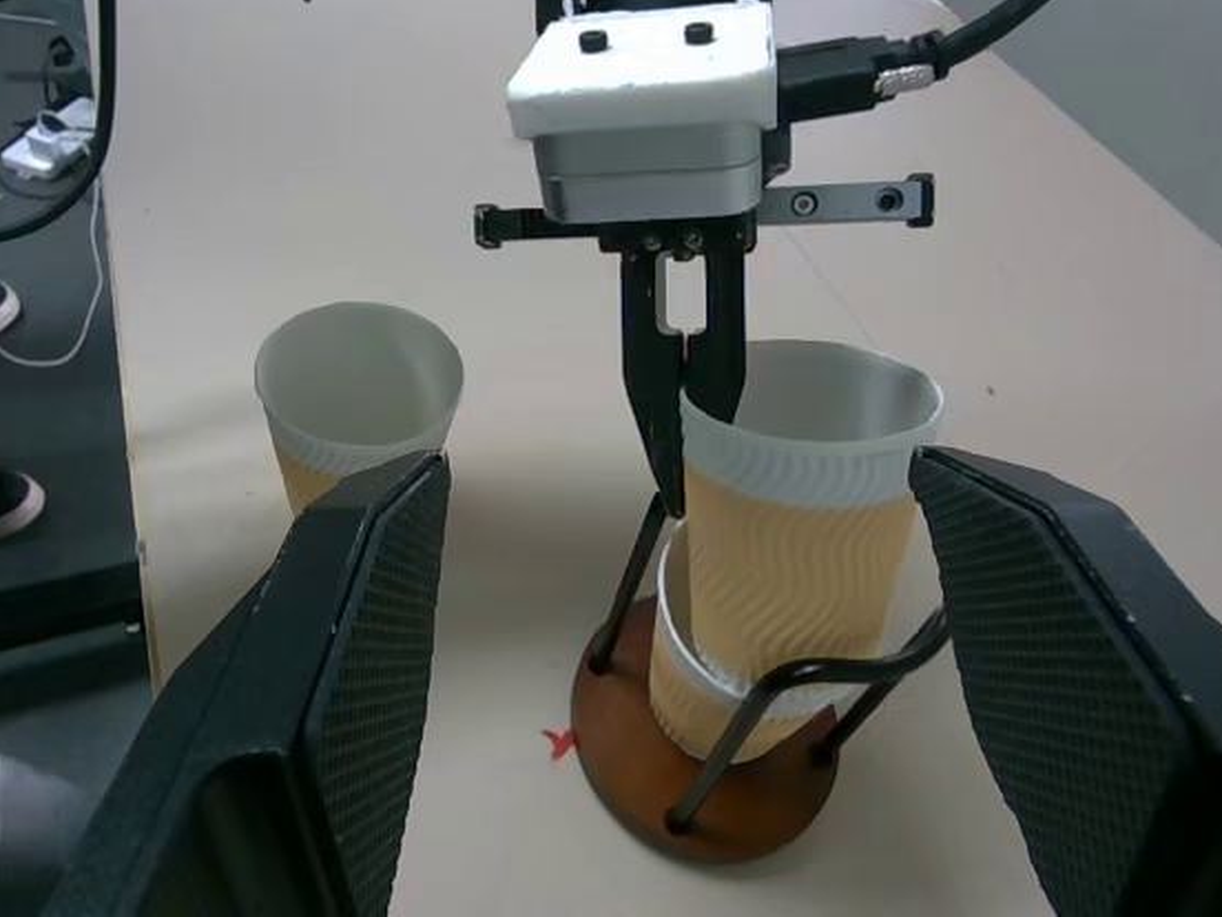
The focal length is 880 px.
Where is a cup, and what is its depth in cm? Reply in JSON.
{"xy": [800, 497], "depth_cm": 21.3}
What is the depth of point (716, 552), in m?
0.24
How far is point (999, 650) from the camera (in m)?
0.08
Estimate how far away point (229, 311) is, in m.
0.43
